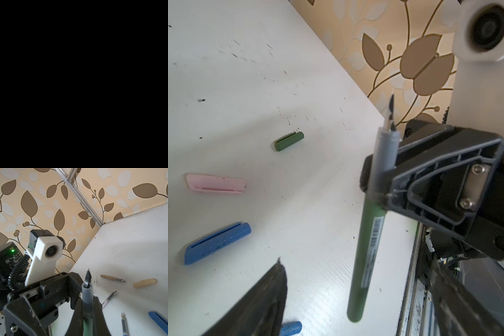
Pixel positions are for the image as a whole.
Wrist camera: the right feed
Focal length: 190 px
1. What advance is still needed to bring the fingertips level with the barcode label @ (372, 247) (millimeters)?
7 millimeters.
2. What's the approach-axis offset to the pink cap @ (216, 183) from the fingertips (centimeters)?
12.9 centimeters.
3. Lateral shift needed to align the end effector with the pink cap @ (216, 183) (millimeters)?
Left 166 millimeters.
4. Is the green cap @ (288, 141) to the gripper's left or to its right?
Left.
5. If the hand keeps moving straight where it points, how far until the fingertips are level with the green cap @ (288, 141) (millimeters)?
231 millimeters.
